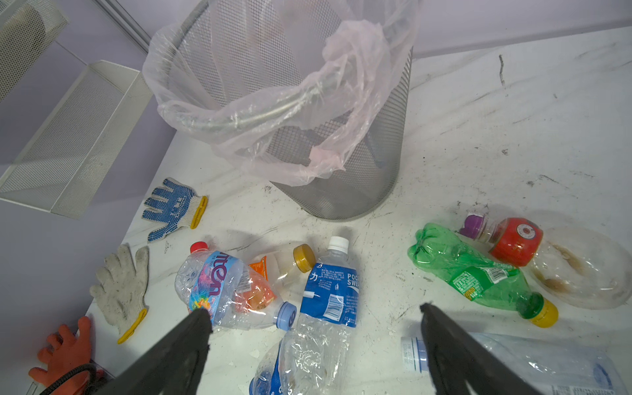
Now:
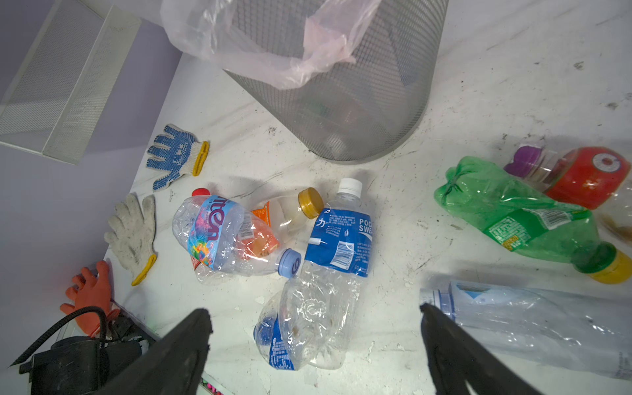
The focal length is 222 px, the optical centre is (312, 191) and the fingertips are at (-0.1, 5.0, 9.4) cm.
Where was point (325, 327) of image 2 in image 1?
[321, 377]
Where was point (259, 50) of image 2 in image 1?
[279, 162]
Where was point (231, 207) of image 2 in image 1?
[233, 262]
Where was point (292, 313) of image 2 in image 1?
[291, 365]
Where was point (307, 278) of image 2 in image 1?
[303, 330]
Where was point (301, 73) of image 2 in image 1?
[307, 176]
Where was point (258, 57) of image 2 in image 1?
[277, 165]
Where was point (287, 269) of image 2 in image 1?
[285, 321]
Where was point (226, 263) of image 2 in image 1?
[225, 317]
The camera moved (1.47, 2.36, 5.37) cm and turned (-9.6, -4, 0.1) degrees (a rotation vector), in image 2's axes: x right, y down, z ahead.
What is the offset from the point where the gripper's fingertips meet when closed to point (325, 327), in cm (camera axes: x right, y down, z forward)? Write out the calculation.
In image 1: (321, 377)
Lens distortion: small, but non-square pixels can throw off triangulation
Estimated depth ≈ 22.0 cm
Right of the camera ≈ 1.3 cm
Down from the camera ≈ 12.6 cm
From the fingertips = (right, down, depth) − fingertips = (1.3, 12.6, 22.0) − (-0.1, 5.0, 9.4) = (1.4, 7.6, 12.6) cm
Between the fingers? no
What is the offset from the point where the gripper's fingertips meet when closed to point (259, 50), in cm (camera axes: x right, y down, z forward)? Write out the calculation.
In image 1: (279, 162)
Lens distortion: small, but non-square pixels can throw off triangulation
Estimated depth ≈ 12.6 cm
Right of the camera ≈ -3.0 cm
Down from the camera ≈ -7.4 cm
From the fingertips = (right, down, depth) − fingertips = (-3.0, -7.4, 12.6) − (-0.1, 5.0, 9.4) = (-2.9, -12.4, 3.2) cm
Between the fingers? no
